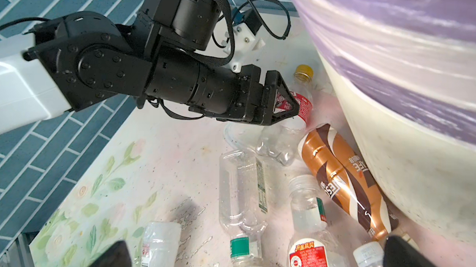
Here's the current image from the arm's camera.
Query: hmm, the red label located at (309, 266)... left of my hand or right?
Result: I'm going with right.
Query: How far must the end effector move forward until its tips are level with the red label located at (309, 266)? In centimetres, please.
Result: Still 10.7 centimetres.
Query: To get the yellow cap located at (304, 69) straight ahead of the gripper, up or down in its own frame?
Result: Move down.
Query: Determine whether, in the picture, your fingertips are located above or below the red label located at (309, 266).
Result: In the picture, the fingertips are above the red label located at (309, 266).
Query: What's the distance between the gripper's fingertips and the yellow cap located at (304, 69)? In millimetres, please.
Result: roughly 392 millimetres
